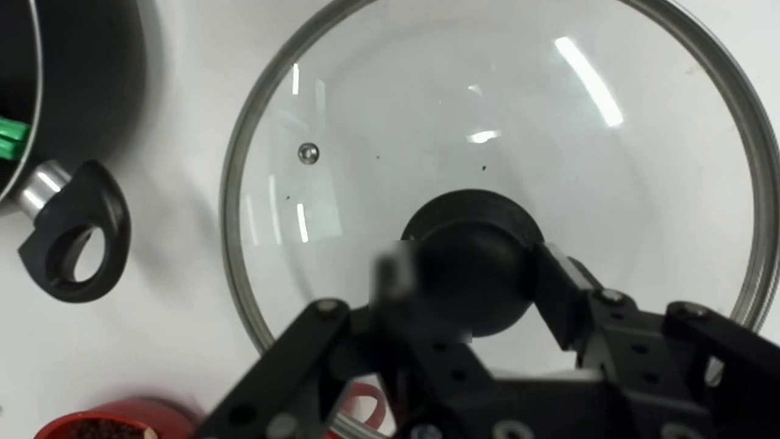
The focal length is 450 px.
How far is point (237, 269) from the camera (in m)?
0.228
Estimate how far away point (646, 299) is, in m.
0.310
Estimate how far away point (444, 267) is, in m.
0.161
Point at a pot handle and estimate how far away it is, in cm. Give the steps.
Position in the image: (116, 238)
Opposite edges: (47, 203), (122, 273)
Apparent size = √((122 - 47)² + (273 - 203)²) = 103 px
Real size ≈ 5.4 cm
Depth = focal length × real size / apparent size = 450 × 5.4 / 103 = 23.6 cm
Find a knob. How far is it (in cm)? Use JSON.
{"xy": [475, 213], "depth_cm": 16.2}
